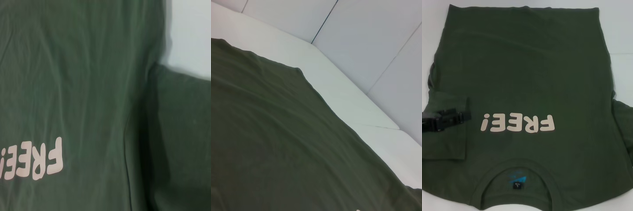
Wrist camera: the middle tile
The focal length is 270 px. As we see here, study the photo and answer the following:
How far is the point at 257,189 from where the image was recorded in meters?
0.31

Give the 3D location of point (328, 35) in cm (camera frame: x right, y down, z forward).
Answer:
(5.3, -30.6, 118.1)

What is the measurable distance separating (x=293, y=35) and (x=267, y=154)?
84.7cm

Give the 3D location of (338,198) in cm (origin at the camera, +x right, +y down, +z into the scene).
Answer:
(3.1, 13.5, 38.8)

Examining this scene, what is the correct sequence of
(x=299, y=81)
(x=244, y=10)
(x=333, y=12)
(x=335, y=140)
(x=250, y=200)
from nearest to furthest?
(x=250, y=200)
(x=335, y=140)
(x=299, y=81)
(x=244, y=10)
(x=333, y=12)

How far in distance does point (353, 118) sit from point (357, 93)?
10.04 inches

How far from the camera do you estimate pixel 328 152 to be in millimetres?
480

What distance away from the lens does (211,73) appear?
18.63 inches

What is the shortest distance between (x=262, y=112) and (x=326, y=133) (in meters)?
0.15

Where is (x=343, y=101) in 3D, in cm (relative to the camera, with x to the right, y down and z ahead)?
(7.8, -1.1, 78.9)

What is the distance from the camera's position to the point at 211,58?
52.4 centimetres

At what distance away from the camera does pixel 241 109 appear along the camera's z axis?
1.427ft

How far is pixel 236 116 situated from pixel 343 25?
833 millimetres

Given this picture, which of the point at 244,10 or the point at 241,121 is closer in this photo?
the point at 241,121

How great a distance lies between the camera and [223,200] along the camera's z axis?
0.27m

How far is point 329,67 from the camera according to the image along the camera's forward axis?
3.464 feet

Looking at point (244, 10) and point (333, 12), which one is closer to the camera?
point (244, 10)

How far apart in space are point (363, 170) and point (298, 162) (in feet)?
0.51

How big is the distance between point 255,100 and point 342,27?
753 millimetres

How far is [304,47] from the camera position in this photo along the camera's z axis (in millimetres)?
1076

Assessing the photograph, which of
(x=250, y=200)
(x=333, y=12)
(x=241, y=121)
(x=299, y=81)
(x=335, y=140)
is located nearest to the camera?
(x=250, y=200)

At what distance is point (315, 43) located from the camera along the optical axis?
4.033ft

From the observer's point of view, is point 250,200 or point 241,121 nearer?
point 250,200
